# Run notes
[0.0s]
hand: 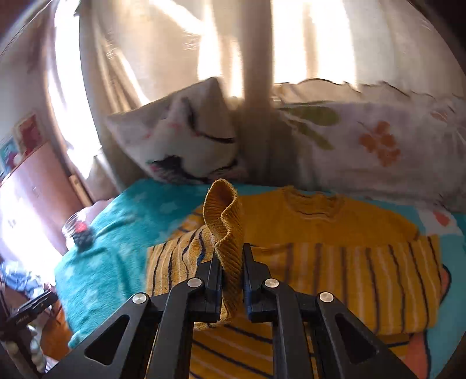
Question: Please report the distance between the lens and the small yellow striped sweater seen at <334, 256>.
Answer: 8.5 inches

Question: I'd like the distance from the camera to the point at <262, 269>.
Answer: 3.4 inches

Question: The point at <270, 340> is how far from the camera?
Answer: 5.8 inches

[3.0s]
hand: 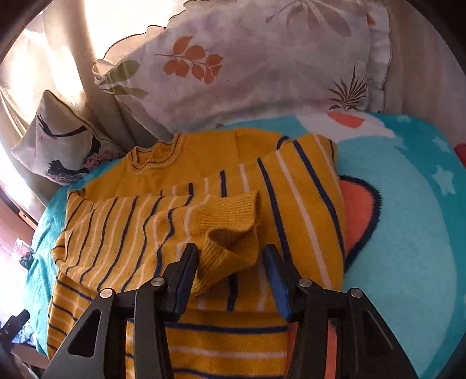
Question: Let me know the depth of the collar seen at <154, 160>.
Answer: 10.2 inches

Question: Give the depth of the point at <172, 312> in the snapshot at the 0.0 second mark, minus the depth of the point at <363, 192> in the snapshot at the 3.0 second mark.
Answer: -3.5 inches

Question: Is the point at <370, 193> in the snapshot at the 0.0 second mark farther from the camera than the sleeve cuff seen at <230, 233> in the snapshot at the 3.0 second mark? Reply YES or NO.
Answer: YES

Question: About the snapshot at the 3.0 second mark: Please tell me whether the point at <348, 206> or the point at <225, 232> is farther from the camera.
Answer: the point at <348, 206>

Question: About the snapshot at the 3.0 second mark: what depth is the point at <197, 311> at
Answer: 4.4 inches

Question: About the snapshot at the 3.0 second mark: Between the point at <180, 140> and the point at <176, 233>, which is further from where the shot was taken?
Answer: the point at <180, 140>

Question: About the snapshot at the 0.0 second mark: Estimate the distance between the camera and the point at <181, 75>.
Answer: 14.5 inches

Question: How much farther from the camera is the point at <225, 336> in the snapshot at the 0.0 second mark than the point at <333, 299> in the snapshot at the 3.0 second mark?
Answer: 4.2 inches

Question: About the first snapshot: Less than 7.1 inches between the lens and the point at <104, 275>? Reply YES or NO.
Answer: NO

